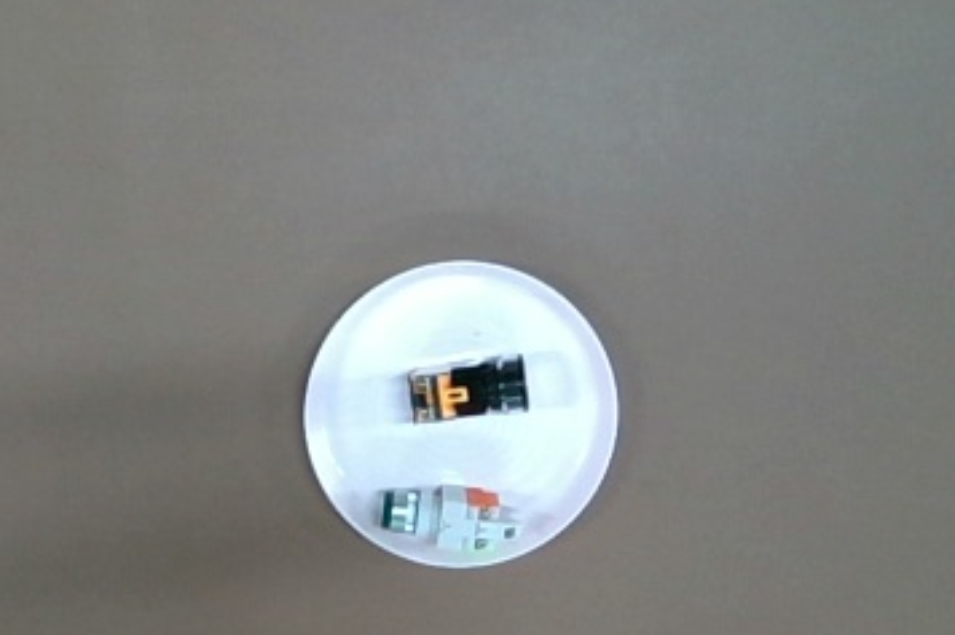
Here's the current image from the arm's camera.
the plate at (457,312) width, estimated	18.5 cm
